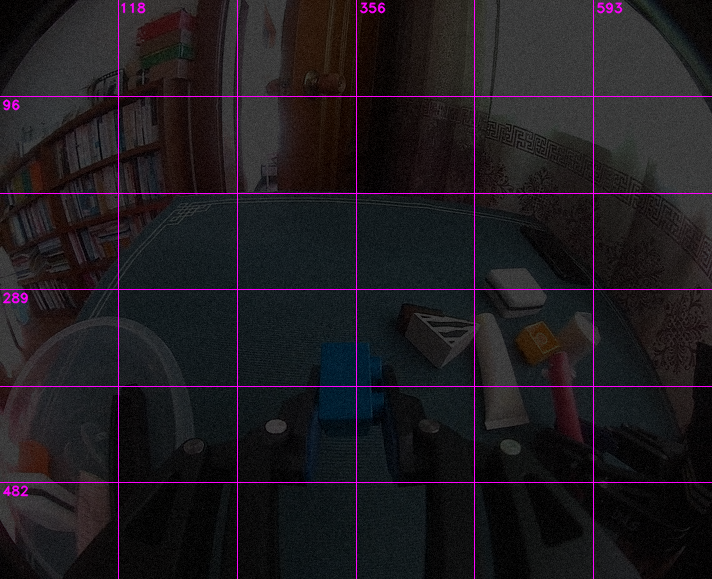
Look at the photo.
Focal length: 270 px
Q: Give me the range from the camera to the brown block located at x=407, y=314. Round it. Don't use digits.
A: Twenty-two centimetres
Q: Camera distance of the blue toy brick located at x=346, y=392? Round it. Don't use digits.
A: Nine centimetres
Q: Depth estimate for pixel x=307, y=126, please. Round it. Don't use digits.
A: Fifty centimetres
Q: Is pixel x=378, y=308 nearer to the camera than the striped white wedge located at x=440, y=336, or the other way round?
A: The striped white wedge located at x=440, y=336
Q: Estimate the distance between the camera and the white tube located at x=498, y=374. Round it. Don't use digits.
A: Eighteen centimetres
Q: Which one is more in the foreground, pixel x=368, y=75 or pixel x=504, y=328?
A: Pixel x=504, y=328
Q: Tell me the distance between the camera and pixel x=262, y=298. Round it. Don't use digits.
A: Twenty-four centimetres
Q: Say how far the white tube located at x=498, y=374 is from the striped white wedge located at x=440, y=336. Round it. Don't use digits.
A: Six centimetres
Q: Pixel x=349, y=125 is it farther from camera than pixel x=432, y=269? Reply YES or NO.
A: YES
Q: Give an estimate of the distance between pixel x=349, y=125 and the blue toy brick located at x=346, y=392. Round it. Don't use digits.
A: Seventy-nine centimetres
